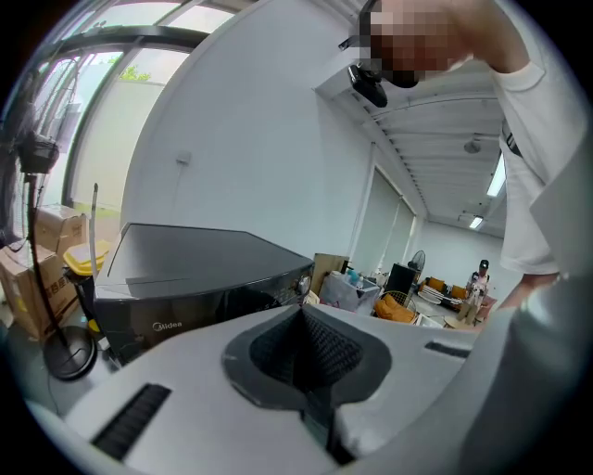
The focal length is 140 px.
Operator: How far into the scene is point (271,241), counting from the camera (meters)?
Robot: 1.23 m
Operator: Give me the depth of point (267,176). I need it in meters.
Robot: 1.07 m
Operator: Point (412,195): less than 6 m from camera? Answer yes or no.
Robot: yes
